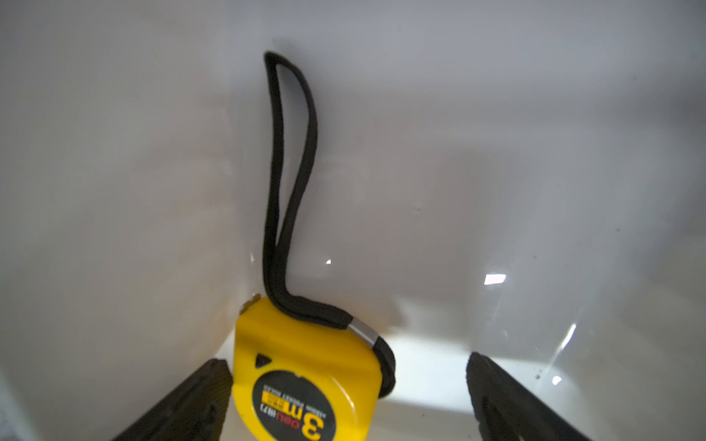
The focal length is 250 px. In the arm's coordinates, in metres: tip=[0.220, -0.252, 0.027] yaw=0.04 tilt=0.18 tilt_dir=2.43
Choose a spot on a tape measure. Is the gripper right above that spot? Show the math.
Tape measure: at (305, 381)
Where the gripper would land: (349, 370)
Offset right in the picture ≈ -0.015 m
Offset up in the picture ≈ 0.003 m
Picture right, in the arm's axes = (cos(yaw), sin(yaw)) = (cos(0.04), sin(0.04)) = (0.999, 0.040)
Picture up, in the arm's axes = (-sin(yaw), cos(yaw)) = (-0.040, 0.999)
Move = offset right * picture right + offset up * picture up = -0.015 * (0.999, 0.040) + 0.003 * (-0.040, 0.999) = (-0.015, 0.002) m
Target = tip + move = (0.220, -0.252) + (-0.015, 0.002) = (0.205, -0.250) m
Length of the move = sqrt((-0.015)^2 + 0.002^2) = 0.015 m
Lined up (within 0.02 m)? 0.015 < 0.02, so yes
